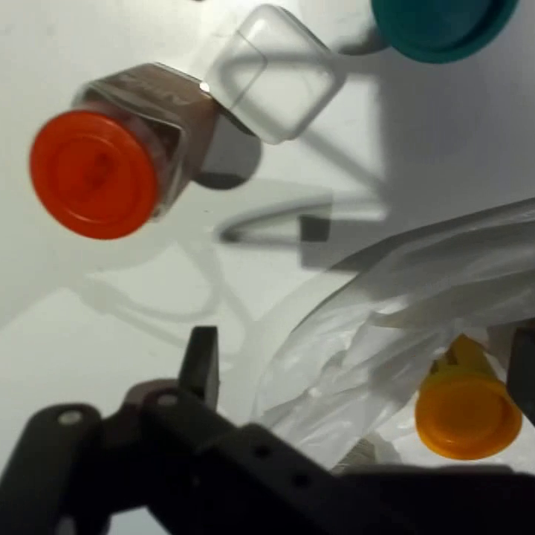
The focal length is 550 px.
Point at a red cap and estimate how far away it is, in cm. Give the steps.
Pixel: (93, 175)
Edges: (44, 125), (142, 224)
Apparent size = √((142 - 44)² + (224 - 125)²) = 139 px
Physical size ≈ 4.4 cm
Depth = focal length · physical size / apparent size = 550 · 4.4 / 139 = 17.4 cm
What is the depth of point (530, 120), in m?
0.256
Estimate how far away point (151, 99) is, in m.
0.202
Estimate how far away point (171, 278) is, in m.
0.318
